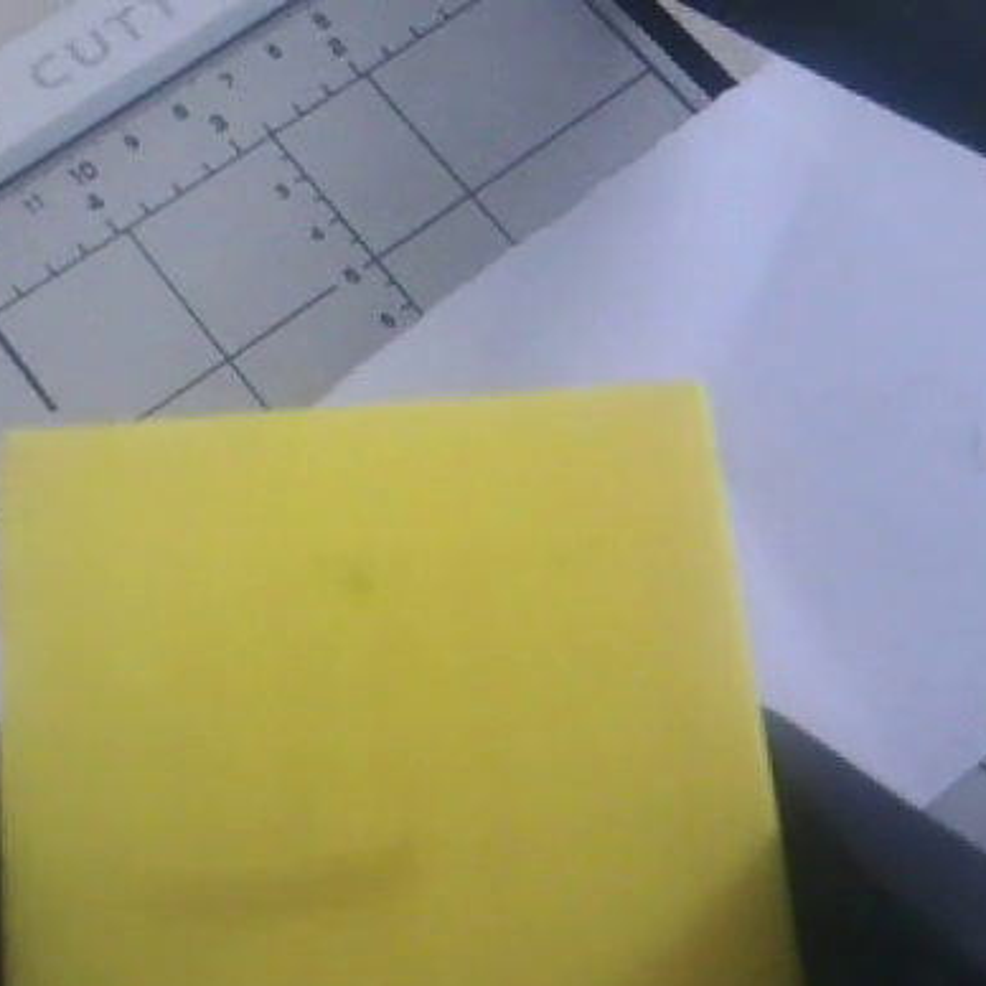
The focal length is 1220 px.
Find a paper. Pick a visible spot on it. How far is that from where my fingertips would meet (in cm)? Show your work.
Where the fingertips would meet: pixel (367, 841), depth ~ 12.1 cm
Paper: pixel (397, 895), depth ~ 9.8 cm
Ahead = object depth - fingertip depth = 9.8 - 12.1 = -2.3 cm
Right of the fingertips ~ 0.2 cm
Down from the fingertips ~ -0.1 cm
Straight-line distance = sqrt(ahead**2 + right**2 + down**2) = sqrt((-2.3)**2 + 0.2**2 + (-0.1)**2) = 2.3 cm
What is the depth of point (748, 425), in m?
0.19
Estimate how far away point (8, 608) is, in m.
0.10
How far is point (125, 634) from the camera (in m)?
0.10
